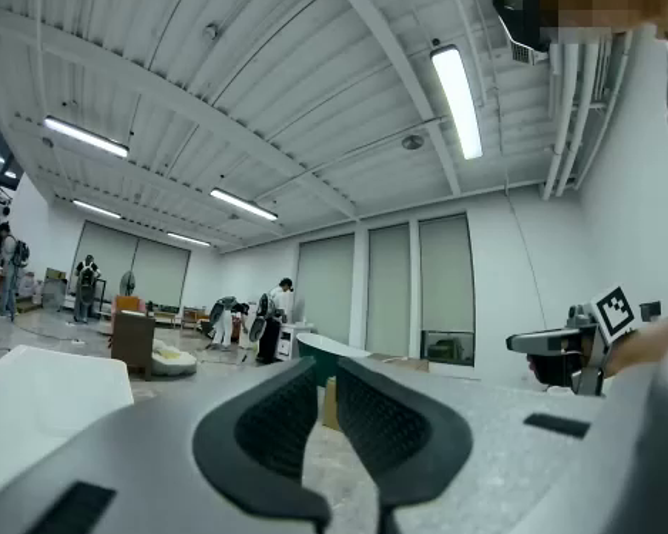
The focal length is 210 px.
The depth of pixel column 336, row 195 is 3.30 meters.
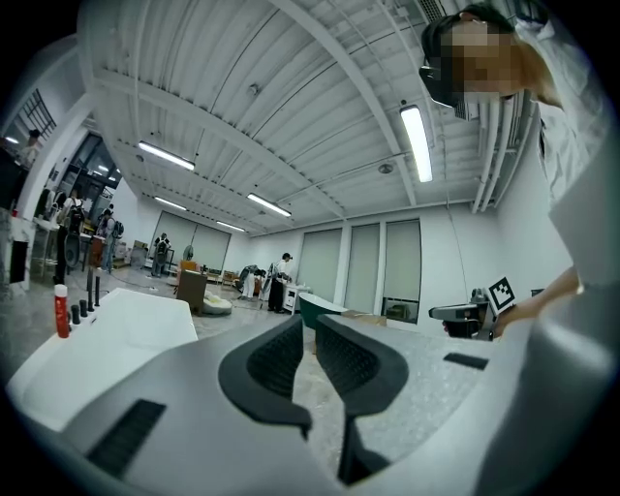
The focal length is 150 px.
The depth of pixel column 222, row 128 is 1.56 meters.
